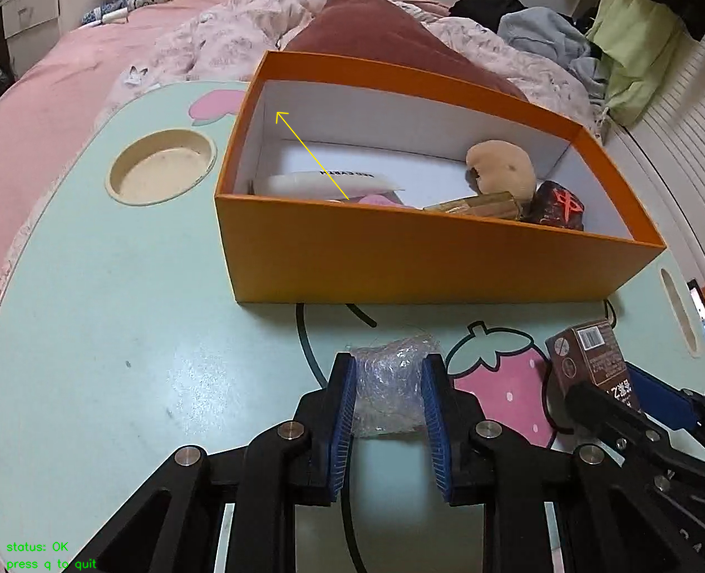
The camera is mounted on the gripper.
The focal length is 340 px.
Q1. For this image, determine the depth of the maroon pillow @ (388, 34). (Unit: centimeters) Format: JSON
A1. {"answer_cm": 28.2}

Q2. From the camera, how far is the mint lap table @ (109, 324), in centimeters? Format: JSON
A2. {"answer_cm": 13.5}

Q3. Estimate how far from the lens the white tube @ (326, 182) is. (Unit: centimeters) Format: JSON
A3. {"answer_cm": 17.9}

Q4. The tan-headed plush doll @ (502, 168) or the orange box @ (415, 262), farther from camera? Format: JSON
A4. {"answer": "tan-headed plush doll"}

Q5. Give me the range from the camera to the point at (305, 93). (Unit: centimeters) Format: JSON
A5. {"answer_cm": 18.5}

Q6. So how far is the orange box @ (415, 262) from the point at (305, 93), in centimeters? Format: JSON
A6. {"answer_cm": 13.1}

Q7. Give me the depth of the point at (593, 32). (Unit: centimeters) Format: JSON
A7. {"answer_cm": 64.7}

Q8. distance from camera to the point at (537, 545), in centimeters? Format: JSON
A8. {"answer_cm": 3.9}

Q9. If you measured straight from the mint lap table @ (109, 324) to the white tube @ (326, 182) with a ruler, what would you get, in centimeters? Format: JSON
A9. {"answer_cm": 13.5}

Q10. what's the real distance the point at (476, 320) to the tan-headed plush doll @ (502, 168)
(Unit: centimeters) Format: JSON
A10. {"answer_cm": 11.1}

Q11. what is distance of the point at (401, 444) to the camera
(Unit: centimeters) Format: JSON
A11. {"answer_cm": 13.4}

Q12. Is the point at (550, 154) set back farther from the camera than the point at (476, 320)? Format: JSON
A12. {"answer": true}

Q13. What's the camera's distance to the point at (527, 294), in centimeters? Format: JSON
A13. {"answer_cm": 17.6}

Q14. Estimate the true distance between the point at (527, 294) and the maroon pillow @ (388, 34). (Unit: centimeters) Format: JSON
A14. {"answer_cm": 29.2}

